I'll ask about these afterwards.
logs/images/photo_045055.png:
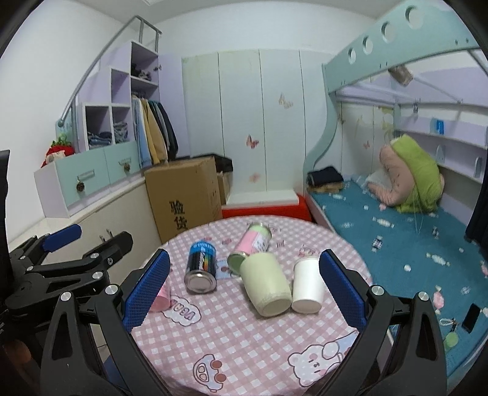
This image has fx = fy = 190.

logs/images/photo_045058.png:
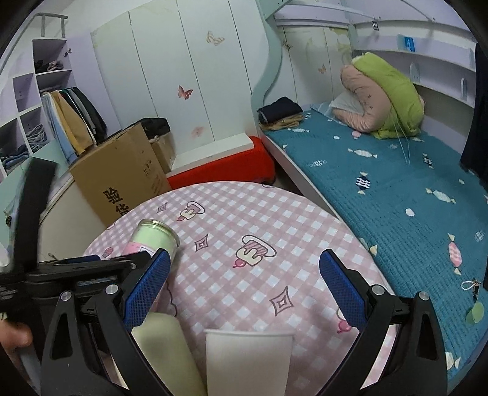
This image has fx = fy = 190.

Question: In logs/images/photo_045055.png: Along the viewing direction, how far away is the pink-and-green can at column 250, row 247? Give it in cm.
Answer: 39.0 cm

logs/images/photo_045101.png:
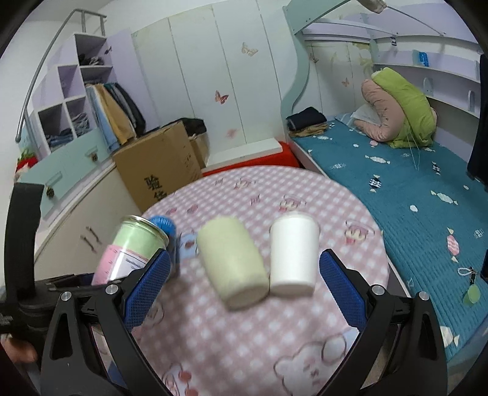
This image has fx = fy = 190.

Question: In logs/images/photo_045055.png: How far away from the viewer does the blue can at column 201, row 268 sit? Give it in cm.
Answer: 33.4 cm

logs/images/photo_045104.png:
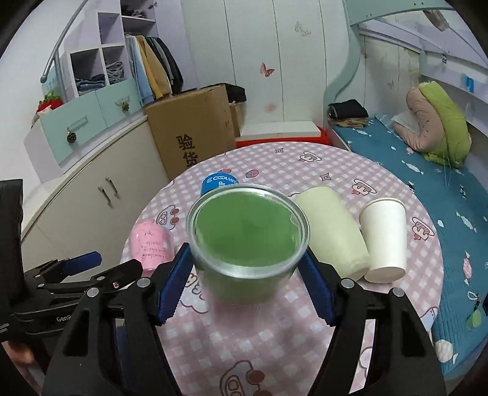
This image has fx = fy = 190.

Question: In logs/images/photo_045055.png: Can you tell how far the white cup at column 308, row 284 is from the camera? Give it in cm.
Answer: 27.7 cm

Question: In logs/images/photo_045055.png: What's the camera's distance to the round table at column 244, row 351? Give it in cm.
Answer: 21.9 cm

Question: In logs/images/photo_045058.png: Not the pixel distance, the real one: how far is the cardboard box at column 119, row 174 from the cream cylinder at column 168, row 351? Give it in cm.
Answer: 95.2 cm

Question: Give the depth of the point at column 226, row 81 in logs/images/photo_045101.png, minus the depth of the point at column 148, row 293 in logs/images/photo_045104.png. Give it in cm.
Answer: 132.5 cm

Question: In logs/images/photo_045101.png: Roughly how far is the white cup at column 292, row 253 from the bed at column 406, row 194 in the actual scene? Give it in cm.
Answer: 79.8 cm

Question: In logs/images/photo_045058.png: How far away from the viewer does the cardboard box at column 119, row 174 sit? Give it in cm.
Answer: 81.7 cm

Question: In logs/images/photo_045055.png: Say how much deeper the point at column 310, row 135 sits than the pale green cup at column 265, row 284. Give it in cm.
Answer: 138.4 cm

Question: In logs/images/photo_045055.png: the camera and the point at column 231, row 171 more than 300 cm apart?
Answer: no

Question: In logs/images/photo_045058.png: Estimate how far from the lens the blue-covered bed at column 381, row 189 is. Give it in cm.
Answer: 61.0 cm

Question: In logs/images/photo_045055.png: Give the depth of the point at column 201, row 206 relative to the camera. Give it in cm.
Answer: 120.3 cm

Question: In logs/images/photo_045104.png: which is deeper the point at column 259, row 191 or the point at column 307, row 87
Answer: the point at column 307, row 87

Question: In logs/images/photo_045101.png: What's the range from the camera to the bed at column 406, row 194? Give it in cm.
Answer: 61.5 cm

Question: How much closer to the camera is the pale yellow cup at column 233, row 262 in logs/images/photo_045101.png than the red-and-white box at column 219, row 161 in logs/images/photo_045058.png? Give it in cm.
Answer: 105.8 cm

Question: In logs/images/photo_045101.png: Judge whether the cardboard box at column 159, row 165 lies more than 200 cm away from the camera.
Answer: no

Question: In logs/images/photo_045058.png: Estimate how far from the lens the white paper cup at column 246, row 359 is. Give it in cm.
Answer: 8.7 cm

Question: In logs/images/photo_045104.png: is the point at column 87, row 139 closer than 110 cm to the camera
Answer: yes

